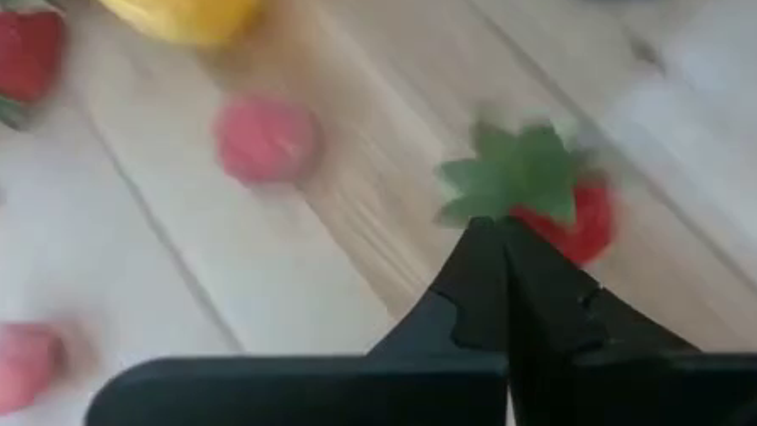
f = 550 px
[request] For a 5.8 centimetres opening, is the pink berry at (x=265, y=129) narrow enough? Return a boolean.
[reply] True
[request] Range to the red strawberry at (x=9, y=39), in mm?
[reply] I'd estimate 180 millimetres.
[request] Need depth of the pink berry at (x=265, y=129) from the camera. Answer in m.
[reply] Estimated at 0.152 metres.
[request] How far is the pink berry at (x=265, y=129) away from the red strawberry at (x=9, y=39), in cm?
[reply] About 10.3 centimetres, straight-line.
